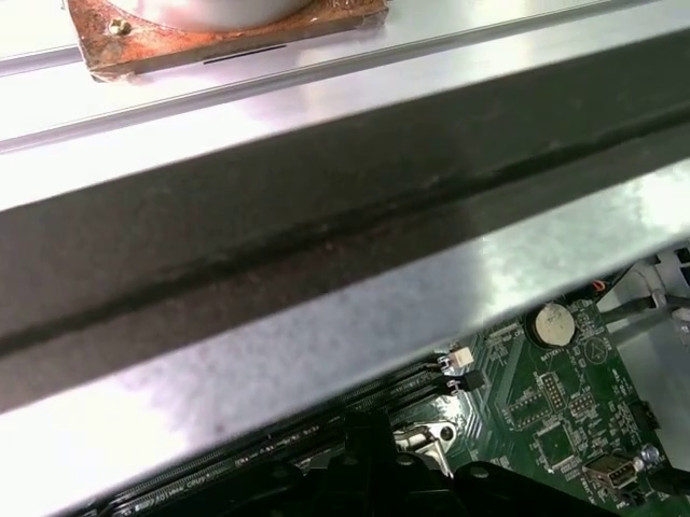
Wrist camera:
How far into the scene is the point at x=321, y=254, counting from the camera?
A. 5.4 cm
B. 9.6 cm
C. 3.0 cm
C
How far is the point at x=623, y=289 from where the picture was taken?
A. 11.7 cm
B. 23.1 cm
B
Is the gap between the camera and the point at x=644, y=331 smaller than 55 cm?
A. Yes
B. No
A
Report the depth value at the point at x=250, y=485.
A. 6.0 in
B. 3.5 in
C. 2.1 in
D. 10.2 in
B
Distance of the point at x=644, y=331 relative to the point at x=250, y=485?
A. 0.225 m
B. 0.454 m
A
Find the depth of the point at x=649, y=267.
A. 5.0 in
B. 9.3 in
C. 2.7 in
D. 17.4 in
B
